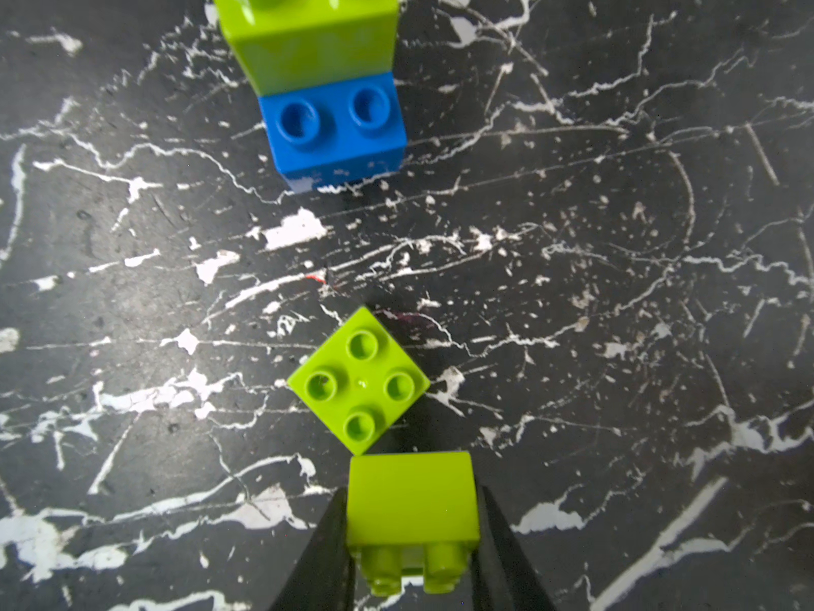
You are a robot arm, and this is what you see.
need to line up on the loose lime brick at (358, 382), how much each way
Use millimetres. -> left 18 mm, up 23 mm
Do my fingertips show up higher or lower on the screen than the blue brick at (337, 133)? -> lower
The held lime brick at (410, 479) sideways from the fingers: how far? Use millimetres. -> left 2 mm
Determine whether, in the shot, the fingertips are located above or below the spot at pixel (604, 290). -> below
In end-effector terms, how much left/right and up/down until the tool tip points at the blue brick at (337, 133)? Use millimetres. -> left 20 mm, up 86 mm
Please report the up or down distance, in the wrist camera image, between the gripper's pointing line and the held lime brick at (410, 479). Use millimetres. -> up 17 mm
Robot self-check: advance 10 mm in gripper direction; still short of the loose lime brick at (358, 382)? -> yes
